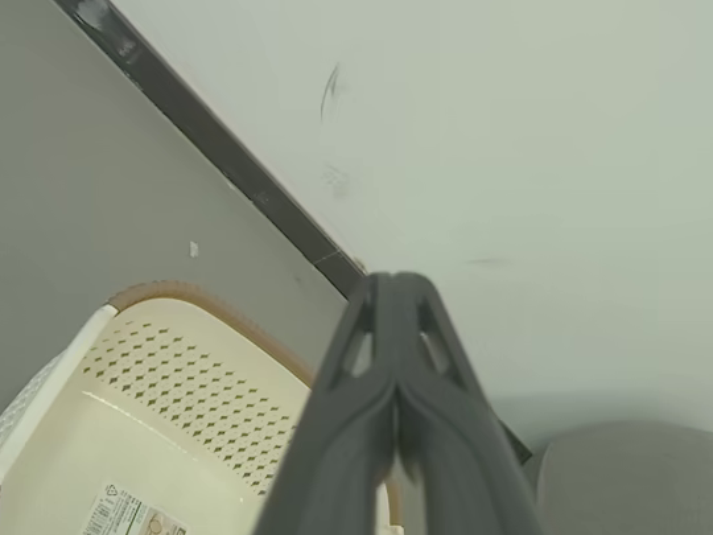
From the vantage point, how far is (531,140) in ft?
1.949

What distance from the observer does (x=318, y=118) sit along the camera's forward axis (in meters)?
0.645

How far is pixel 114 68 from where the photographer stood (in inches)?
25.74

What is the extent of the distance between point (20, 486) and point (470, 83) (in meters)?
0.467

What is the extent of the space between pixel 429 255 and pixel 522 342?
0.541 feet

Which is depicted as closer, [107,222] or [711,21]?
[711,21]

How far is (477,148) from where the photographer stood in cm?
61.7

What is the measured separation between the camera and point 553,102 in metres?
0.561

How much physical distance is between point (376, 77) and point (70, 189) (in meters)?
0.288

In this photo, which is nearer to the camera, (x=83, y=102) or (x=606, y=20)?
(x=606, y=20)

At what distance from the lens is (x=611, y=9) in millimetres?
492

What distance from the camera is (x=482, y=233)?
2.254ft

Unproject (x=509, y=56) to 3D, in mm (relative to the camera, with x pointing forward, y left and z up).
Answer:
(545, -132, 183)

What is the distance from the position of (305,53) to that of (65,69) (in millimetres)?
225

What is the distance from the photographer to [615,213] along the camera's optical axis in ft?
2.036

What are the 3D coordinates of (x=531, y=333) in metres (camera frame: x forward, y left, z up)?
(0.768, -0.206, -0.079)

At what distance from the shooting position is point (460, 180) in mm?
649

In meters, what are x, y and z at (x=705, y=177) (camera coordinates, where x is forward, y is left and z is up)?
(0.566, -0.317, 0.080)

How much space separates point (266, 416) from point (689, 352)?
0.480 meters

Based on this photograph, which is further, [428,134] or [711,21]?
[428,134]

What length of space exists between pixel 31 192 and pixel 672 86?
1.776 ft
